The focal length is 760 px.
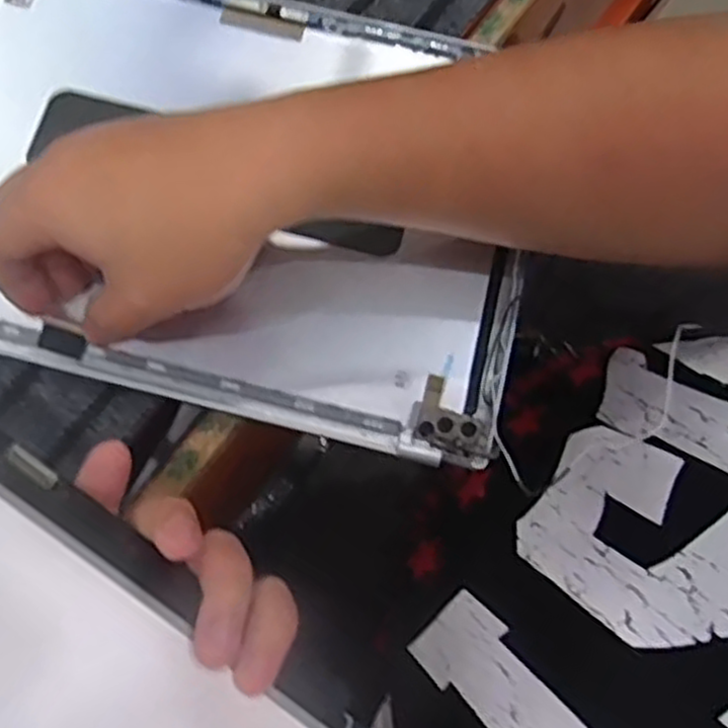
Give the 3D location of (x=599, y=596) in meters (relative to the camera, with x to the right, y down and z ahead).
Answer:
(0.098, 0.096, 0.329)

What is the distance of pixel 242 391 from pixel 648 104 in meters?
0.215

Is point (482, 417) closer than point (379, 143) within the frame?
No

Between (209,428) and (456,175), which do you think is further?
(209,428)

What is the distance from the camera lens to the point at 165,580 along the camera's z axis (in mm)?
306

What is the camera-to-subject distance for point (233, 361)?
14.53 inches

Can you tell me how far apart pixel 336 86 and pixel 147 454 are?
0.745 feet

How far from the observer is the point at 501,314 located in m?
0.380

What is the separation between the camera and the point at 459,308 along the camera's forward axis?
37.8 cm

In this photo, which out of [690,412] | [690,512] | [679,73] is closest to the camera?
[679,73]

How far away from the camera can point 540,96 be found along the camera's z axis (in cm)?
27.5

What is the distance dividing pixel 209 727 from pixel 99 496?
9.7 centimetres

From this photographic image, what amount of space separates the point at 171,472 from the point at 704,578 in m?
0.228

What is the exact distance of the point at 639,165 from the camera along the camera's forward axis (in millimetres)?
282

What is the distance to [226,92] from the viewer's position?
40.6 cm

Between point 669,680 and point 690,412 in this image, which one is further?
point 690,412

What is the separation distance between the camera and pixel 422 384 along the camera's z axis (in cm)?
37.2

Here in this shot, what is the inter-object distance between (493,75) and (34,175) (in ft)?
0.614

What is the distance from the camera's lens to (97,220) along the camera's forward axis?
290mm

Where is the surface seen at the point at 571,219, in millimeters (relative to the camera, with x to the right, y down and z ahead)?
(84, -59, 306)

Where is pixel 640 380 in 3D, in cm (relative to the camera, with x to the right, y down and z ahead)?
(13.9, 0.7, 38.8)

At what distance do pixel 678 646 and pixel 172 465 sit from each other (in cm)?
22.4

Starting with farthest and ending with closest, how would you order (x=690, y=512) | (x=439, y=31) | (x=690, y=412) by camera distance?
(x=439, y=31) → (x=690, y=412) → (x=690, y=512)
